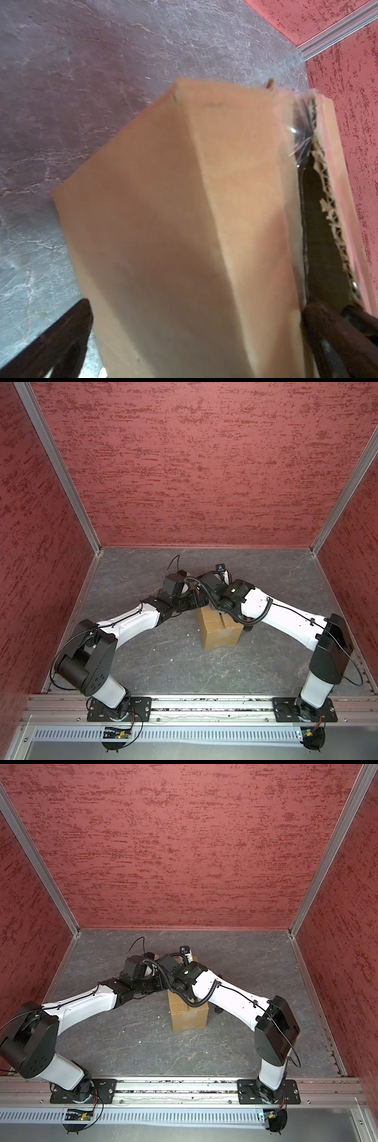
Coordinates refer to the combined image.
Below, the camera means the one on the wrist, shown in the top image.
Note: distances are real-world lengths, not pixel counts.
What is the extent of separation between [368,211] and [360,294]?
0.606 m

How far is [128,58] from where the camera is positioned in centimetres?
23.3

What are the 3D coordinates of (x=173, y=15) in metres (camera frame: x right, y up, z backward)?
(-0.020, 0.217, -0.284)

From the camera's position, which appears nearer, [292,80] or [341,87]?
[292,80]

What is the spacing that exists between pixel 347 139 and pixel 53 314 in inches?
27.88

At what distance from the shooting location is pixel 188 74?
0.287m

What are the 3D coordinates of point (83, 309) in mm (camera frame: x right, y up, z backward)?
(-44, -47, -92)

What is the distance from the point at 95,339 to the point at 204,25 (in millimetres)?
391

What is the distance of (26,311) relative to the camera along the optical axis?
15.4 cm

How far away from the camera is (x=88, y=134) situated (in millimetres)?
196

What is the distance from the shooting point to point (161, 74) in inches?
10.13

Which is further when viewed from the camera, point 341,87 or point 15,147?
point 341,87

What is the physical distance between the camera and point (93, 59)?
0.208 meters

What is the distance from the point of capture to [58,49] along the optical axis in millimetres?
189

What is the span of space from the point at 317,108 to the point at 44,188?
188mm

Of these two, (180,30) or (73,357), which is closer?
(73,357)

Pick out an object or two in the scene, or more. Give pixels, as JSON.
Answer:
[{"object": "box", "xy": [176, 212]}]

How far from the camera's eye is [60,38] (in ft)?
0.629
